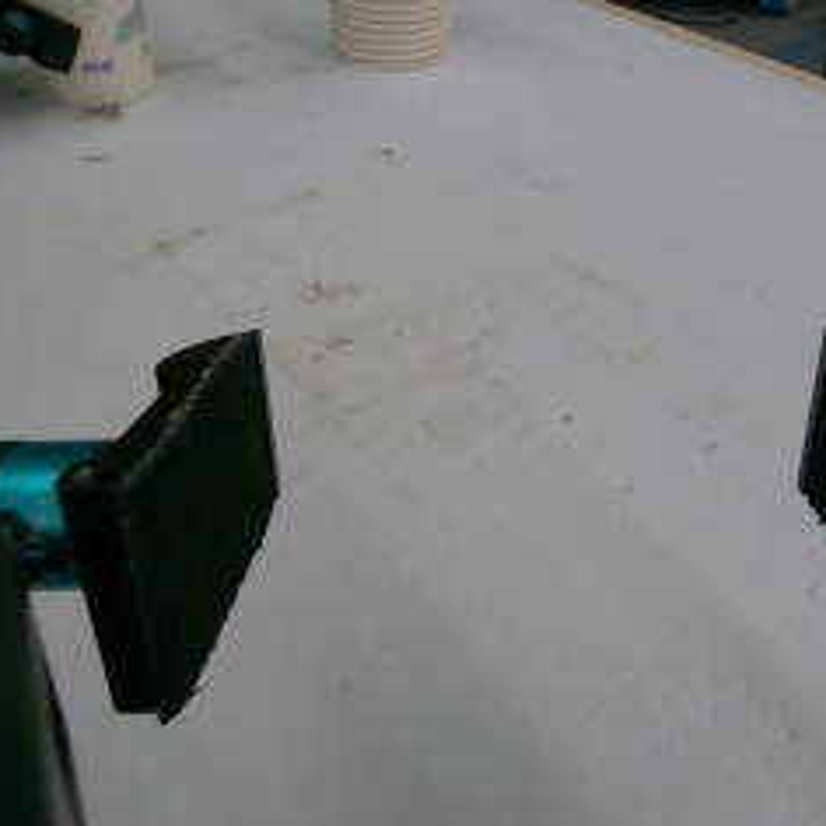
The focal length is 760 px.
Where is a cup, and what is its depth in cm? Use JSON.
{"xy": [390, 43], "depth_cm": 43.2}
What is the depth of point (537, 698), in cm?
17.3
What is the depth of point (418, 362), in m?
0.26
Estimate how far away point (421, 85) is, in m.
0.42
